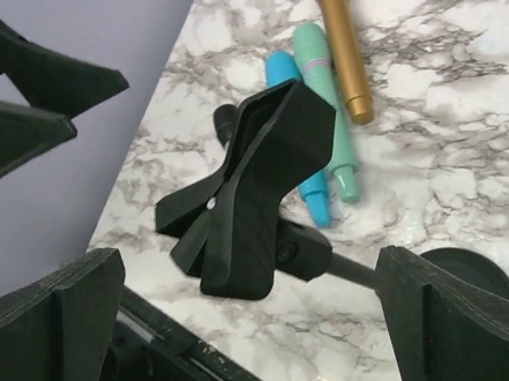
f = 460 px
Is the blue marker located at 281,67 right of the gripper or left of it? right
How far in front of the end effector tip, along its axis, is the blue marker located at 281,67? 39.7 centimeters
